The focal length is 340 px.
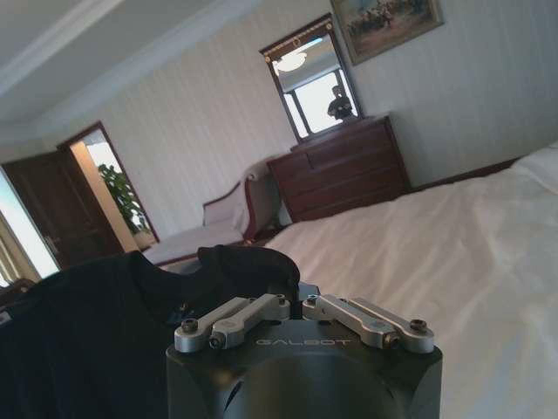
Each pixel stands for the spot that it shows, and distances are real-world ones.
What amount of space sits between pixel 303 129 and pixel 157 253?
2.07 metres

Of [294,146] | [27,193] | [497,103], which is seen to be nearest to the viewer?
[497,103]

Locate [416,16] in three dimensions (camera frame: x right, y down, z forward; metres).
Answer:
(1.193, -1.647, 2.837)

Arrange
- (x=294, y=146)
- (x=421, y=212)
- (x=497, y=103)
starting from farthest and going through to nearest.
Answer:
(x=294, y=146) → (x=497, y=103) → (x=421, y=212)

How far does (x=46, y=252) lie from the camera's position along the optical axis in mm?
4130

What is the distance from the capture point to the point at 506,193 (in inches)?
43.03

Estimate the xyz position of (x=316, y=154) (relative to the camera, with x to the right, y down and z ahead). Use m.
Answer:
(0.379, -0.517, 3.035)

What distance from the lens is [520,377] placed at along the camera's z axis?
20.14 inches

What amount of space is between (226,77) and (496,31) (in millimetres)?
2430

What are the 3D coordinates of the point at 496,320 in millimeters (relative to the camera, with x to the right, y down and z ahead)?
(411, 200, 625)

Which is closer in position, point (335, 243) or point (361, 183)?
point (335, 243)

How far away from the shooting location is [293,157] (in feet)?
10.24

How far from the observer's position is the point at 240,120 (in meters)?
3.65

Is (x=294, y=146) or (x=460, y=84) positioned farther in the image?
(x=294, y=146)

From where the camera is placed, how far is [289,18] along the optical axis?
3166mm

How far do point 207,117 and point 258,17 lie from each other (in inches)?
44.77

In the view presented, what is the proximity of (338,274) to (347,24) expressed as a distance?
108.94 inches

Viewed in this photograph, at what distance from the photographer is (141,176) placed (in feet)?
14.20

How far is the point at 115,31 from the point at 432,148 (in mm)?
3070

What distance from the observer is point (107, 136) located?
14.061 ft

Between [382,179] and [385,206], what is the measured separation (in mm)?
1528

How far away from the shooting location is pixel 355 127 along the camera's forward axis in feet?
9.53
